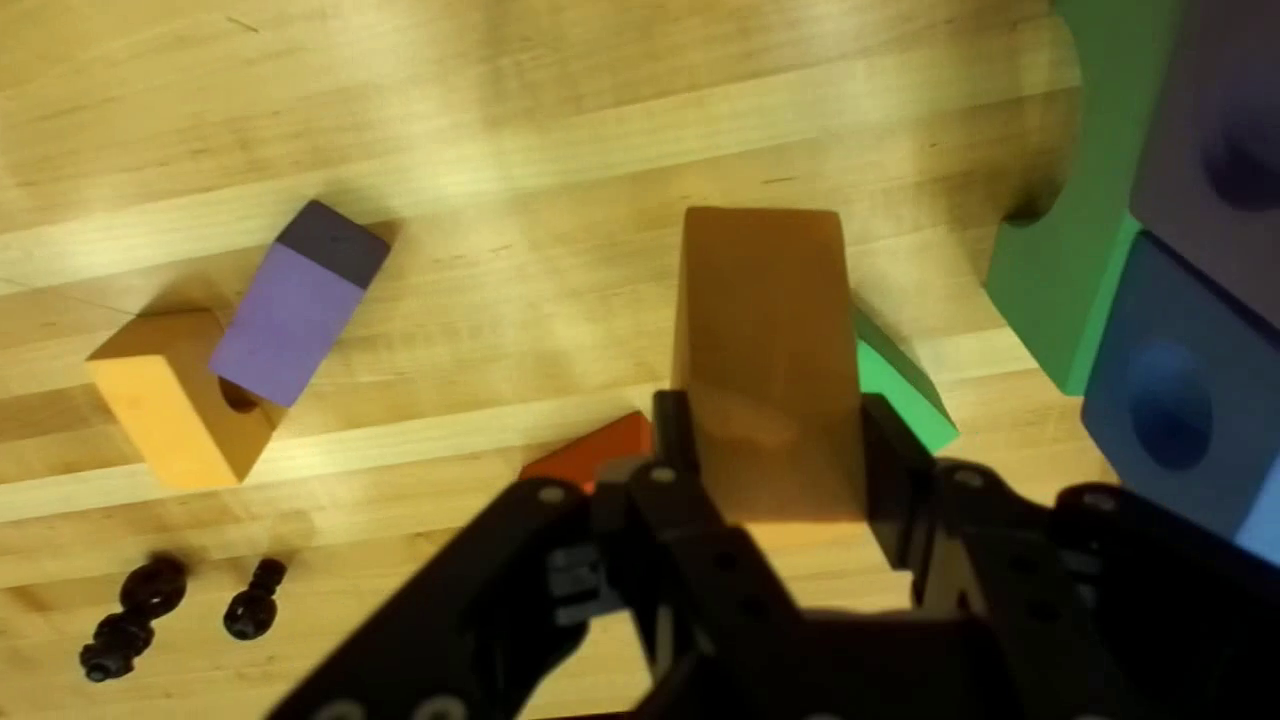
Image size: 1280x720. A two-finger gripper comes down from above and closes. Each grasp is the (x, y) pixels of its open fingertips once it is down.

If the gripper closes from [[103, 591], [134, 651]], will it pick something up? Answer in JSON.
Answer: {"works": true}

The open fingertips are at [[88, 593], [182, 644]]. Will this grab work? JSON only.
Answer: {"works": true}

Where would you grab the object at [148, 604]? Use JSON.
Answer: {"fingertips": [[64, 596], [196, 645]]}

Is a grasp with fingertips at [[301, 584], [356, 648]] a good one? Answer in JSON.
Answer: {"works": false, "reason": "slips"}

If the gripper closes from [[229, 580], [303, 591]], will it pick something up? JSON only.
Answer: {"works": true}

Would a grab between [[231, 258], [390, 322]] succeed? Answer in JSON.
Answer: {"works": true}

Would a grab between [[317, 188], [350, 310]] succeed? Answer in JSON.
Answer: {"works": false, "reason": "finger_hits_object"}

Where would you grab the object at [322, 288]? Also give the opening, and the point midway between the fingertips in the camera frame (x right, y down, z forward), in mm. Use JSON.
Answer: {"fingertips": [[244, 257], [373, 330]], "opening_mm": 59, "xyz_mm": [-143, -28, 318]}

